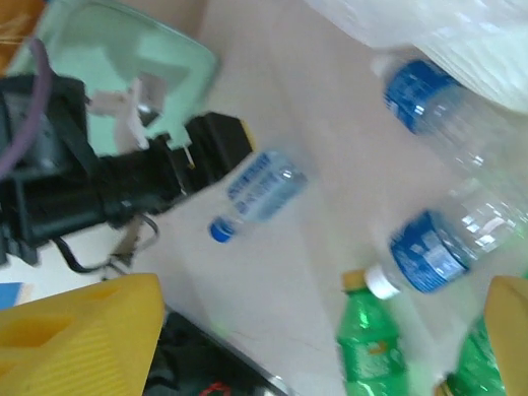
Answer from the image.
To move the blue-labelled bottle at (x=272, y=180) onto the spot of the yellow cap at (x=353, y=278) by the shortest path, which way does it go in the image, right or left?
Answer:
right
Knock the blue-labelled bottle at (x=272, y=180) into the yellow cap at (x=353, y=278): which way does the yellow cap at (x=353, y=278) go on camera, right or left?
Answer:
right
